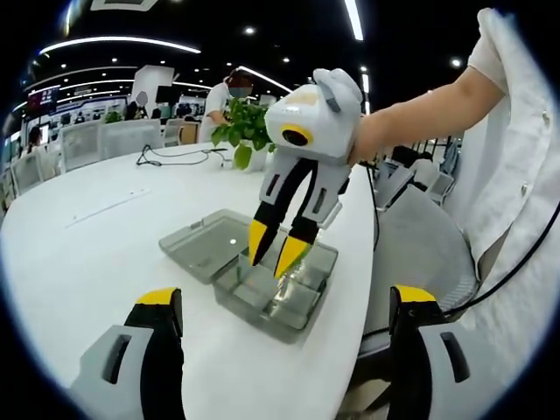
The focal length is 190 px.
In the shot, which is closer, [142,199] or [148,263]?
[148,263]

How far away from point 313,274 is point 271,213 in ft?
0.500

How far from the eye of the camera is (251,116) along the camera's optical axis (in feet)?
2.093

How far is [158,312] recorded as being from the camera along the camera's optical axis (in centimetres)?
6.1

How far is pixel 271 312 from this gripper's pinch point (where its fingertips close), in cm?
11.9

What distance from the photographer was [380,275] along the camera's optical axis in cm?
29.6

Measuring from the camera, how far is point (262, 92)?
4844 millimetres

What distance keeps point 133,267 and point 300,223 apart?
0.259 m

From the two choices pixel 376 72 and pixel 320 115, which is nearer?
pixel 320 115

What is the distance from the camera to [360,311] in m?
0.225

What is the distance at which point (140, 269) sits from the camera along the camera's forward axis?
20.3cm

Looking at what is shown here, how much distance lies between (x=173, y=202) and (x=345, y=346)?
456 mm

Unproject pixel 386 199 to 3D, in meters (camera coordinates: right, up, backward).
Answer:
(0.795, 0.076, -1.268)

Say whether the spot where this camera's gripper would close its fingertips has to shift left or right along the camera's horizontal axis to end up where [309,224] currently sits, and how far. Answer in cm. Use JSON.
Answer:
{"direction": "right", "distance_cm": 2.1}

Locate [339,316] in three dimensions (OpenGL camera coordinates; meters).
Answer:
(0.078, -0.149, -0.216)

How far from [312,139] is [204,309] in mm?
223

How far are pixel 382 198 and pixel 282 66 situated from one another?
4509mm

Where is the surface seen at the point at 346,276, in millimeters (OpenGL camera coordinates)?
(110, -118, -292)

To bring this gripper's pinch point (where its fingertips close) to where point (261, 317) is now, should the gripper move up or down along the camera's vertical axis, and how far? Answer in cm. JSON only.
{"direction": "down", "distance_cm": 5.2}

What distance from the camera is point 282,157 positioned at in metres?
0.196

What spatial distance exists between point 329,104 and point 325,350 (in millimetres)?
252

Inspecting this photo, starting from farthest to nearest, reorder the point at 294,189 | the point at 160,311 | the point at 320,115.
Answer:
the point at 294,189 > the point at 320,115 > the point at 160,311

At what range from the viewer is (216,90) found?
1.317 metres

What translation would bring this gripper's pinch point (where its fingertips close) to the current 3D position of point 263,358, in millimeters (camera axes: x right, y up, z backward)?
(-25, -102, -33)

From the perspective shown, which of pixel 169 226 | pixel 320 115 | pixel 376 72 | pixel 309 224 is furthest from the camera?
pixel 376 72

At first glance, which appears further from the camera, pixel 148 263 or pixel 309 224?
pixel 148 263

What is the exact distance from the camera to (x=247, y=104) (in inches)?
25.47
